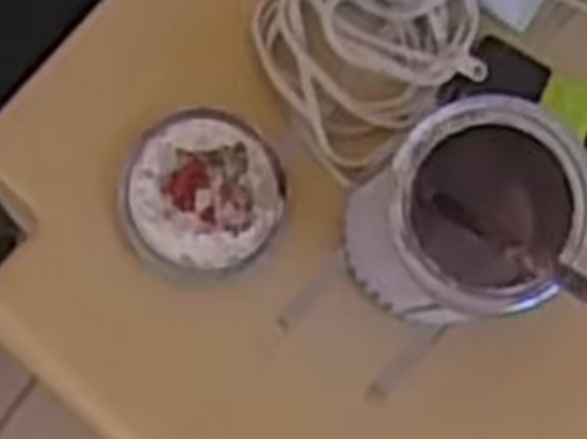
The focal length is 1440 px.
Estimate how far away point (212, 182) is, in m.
0.804
